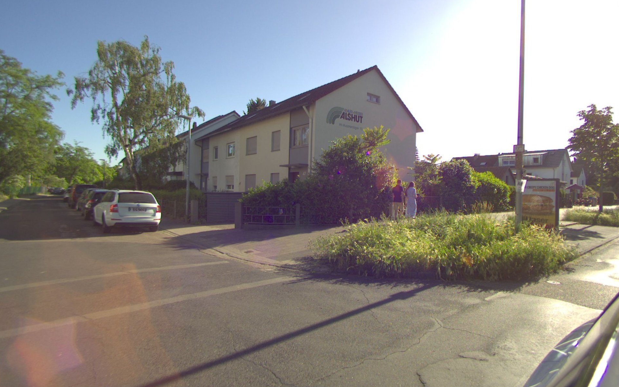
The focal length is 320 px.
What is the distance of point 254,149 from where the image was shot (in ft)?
79.2

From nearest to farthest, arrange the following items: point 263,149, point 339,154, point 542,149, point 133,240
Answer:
point 133,240 < point 339,154 < point 263,149 < point 542,149

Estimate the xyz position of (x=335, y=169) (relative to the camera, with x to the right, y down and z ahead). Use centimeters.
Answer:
(108, -96, 1333)

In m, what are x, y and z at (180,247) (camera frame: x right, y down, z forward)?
(-3.42, 1.38, 8.48)

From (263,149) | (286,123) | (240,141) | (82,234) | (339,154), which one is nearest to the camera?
(82,234)

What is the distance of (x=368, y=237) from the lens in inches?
267

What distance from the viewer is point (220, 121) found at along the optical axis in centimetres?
3423

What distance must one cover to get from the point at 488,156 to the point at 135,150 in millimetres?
70905

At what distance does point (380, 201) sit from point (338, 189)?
2.61m

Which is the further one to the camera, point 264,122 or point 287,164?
point 264,122

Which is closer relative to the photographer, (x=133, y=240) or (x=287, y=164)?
(x=133, y=240)

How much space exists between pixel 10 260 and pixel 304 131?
1535 centimetres

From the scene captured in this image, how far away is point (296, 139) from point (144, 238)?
12414mm

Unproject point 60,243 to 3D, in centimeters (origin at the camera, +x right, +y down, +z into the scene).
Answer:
(-665, 127, 851)

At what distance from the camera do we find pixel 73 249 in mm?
7573

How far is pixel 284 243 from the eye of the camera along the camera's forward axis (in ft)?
30.0

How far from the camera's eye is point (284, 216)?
40.1 feet

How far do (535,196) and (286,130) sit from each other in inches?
534

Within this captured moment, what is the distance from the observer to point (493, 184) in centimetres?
2192

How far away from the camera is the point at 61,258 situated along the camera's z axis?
6714mm

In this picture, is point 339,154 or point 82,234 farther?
point 339,154

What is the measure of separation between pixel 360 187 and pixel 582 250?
7.07 m

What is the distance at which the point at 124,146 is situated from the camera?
81.1ft
